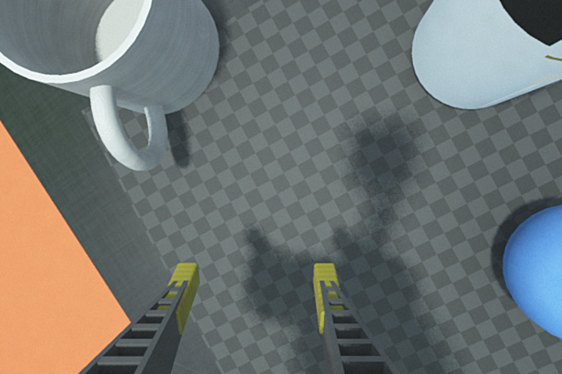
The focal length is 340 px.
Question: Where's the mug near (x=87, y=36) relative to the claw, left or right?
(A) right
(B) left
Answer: B

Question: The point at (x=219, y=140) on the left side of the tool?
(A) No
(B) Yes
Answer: B

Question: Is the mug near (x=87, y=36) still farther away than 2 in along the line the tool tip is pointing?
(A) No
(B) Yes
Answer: B

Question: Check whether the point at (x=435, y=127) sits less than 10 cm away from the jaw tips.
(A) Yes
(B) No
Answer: B

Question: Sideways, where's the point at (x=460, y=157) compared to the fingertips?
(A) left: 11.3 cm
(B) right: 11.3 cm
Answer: B

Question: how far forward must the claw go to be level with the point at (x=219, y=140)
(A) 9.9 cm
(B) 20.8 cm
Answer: A

